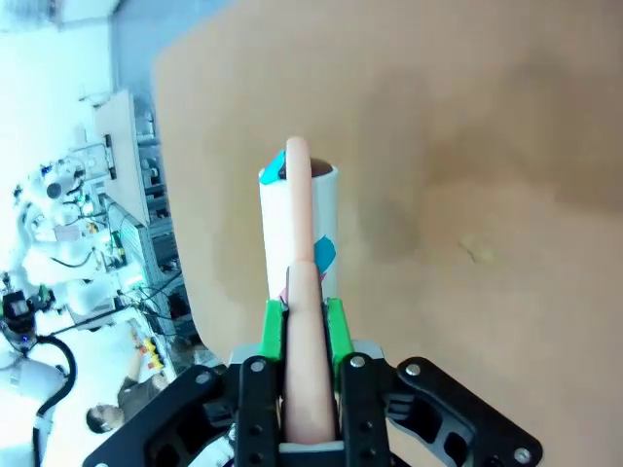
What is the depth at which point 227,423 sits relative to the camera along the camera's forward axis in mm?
101

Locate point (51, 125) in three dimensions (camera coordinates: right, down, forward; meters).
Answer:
(-3.172, -1.398, 3.280)

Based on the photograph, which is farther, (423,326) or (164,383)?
(164,383)

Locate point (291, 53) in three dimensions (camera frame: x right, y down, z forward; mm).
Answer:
(-19, -169, 288)

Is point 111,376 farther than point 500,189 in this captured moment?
Yes

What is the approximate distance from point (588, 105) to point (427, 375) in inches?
6.26

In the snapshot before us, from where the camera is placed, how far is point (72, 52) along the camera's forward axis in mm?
3252

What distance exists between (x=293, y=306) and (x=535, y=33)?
0.190 meters

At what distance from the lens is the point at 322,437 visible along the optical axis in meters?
0.094

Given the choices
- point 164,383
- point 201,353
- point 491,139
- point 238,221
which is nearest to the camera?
point 491,139

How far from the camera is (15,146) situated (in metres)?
2.964

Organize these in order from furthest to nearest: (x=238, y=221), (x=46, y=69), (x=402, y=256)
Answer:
(x=46, y=69)
(x=238, y=221)
(x=402, y=256)

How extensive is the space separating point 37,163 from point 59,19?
6.207 ft

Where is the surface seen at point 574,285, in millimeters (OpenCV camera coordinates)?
(156, 27, 168)

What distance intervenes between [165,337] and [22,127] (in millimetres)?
3526

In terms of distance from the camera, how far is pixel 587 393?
16.9cm

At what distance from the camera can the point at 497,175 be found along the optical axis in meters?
0.189

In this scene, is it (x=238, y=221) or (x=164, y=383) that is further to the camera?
(x=164, y=383)

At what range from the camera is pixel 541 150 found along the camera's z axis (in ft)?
0.534

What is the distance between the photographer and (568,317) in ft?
0.572

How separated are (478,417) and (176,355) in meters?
2.235

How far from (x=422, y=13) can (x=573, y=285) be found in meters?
0.193

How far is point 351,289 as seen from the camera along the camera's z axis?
1.052 ft
